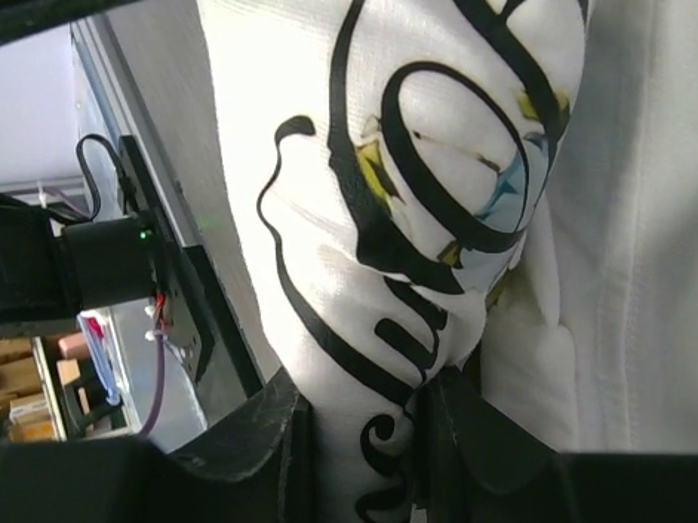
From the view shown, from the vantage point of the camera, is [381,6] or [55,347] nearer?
[381,6]

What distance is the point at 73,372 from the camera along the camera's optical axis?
328.3 cm

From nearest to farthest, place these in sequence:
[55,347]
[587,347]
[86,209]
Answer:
1. [587,347]
2. [86,209]
3. [55,347]

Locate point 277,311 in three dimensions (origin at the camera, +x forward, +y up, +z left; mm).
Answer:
(104, -9, 12)

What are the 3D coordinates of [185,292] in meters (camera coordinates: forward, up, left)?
(0.395, -0.021, 0.108)

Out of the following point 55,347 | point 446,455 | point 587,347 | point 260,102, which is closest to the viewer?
point 446,455

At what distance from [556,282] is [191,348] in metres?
0.32

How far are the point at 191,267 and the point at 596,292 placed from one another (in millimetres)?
307

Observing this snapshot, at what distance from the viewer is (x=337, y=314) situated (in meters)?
0.10

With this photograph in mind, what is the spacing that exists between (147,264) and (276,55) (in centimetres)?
36.1

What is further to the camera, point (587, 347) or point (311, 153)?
point (587, 347)

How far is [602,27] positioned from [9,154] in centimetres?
74.7

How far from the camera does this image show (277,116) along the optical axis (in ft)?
0.31

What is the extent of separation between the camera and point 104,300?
41.9 centimetres

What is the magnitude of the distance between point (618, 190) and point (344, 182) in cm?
5.7

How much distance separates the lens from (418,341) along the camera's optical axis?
10.1cm

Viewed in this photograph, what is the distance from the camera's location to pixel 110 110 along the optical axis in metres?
0.52

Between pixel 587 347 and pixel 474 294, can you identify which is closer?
pixel 474 294

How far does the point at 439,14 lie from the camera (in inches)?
3.29

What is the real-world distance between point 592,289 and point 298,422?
69 mm

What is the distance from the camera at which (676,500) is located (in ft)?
0.10

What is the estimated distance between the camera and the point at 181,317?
1.353 ft

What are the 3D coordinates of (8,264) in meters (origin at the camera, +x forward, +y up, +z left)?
(0.371, -0.002, 0.209)
